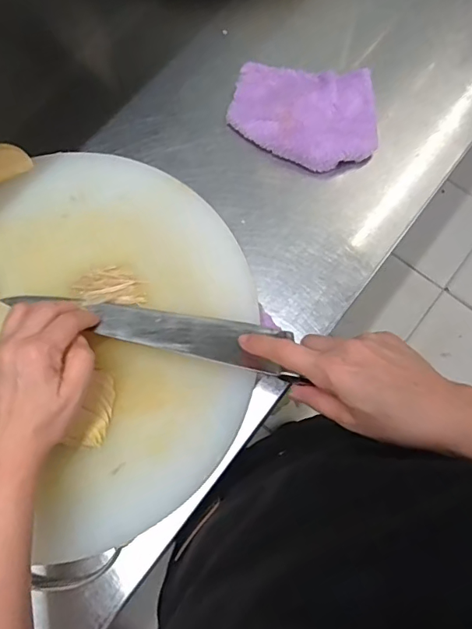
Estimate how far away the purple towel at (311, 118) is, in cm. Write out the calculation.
Edge pixels: (226, 117), (377, 117)
Real size ≈ 16.0 cm
Size in the image = 377 - 226 = 151 px
Focal length ≈ 490 px
Distance = focal length * real size / size in the image = 490 * 16.0 / 151 = 51.9 cm
